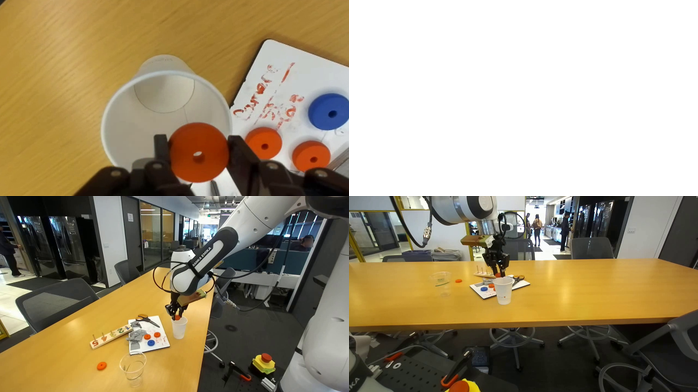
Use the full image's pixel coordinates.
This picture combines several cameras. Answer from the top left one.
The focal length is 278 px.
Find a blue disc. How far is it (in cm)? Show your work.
Location: (325, 110)
Opposite edges: (329, 93), (329, 130)
Apparent size = 130 − 93 = 37 px
Actual size ≈ 3.7 cm
Depth = focal length × actual size ÷ apparent size = 278 × 3.7 ÷ 37 = 27.8 cm
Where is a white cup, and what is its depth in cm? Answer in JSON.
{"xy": [132, 128], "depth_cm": 23.7}
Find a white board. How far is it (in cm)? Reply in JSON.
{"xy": [306, 68], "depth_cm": 26.4}
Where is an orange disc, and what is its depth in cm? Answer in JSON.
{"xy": [198, 137], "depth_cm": 16.1}
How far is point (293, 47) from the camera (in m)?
0.264
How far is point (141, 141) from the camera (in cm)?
23.5
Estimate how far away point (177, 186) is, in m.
0.103
